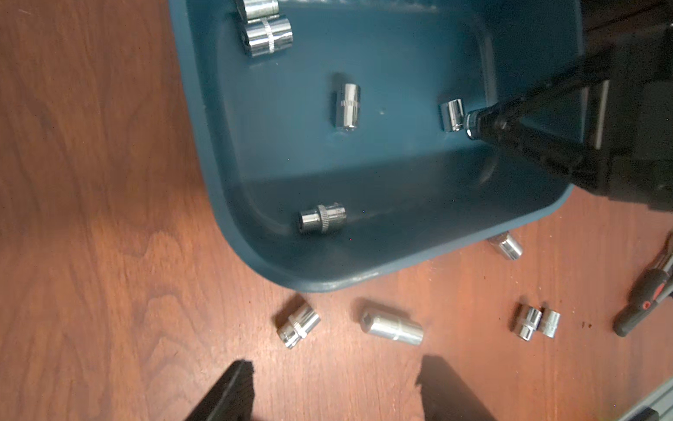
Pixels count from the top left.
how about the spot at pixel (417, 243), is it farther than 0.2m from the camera no
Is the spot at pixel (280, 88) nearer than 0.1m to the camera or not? no
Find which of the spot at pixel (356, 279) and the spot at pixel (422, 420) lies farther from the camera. spot at pixel (422, 420)
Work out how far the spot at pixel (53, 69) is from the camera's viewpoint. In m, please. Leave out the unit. 0.138
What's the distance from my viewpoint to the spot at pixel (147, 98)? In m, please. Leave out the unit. 0.153
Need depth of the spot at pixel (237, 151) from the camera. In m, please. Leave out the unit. 0.169
